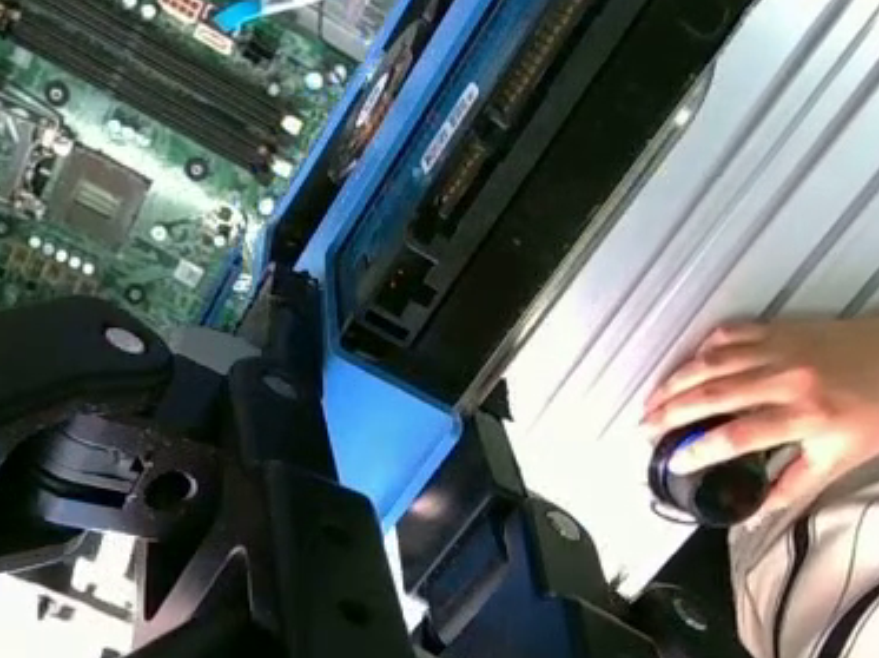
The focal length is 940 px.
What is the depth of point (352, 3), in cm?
43.4
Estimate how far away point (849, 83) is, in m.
0.464
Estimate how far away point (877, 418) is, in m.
0.491
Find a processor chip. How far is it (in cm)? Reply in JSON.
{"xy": [100, 194], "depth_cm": 47.3}
